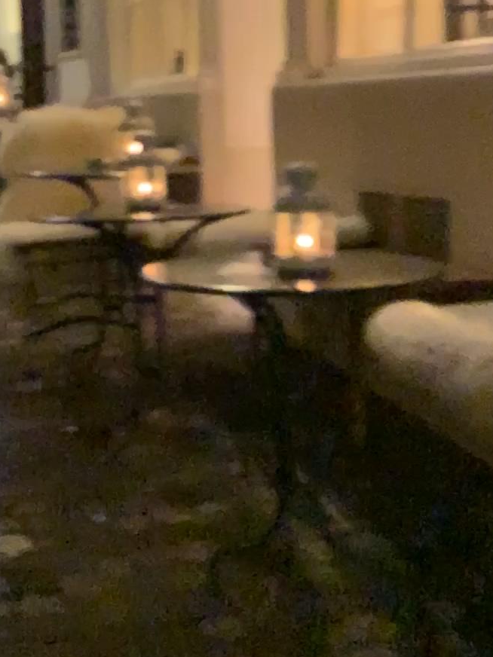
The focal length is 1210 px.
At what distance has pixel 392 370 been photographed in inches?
107

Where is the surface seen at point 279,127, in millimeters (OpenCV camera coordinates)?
(115, -704, 4242)

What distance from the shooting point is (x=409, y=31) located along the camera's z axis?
3.90 m

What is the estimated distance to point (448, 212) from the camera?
3.32 metres

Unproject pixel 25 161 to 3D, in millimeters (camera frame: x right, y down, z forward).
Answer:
(-817, -616, 4415)

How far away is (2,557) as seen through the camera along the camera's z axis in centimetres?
283

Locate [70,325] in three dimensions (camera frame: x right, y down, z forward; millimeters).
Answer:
(-672, -11, 4608)

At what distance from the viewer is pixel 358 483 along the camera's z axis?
10.5 feet

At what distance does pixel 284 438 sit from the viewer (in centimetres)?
248

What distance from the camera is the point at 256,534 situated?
115 inches

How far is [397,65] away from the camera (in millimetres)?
3522

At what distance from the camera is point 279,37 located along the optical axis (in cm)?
439
